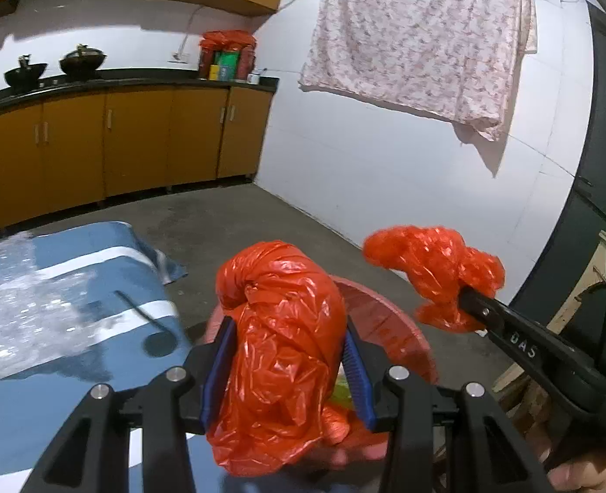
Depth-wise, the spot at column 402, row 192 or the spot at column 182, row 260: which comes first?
Depth-wise, of the spot at column 402, row 192 and the spot at column 182, row 260, the nearer is the spot at column 182, row 260.
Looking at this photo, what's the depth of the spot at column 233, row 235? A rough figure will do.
The distance from the camera to the spot at column 233, row 235 is 55 in.
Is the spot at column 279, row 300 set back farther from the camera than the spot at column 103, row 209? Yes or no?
No
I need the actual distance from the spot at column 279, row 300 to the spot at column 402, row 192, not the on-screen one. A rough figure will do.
In the real scene, the spot at column 279, row 300 and the spot at column 402, row 192 are separated by 54 in, point to point.
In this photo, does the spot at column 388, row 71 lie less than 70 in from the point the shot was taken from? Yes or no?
Yes
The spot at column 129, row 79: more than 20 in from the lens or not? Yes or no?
Yes
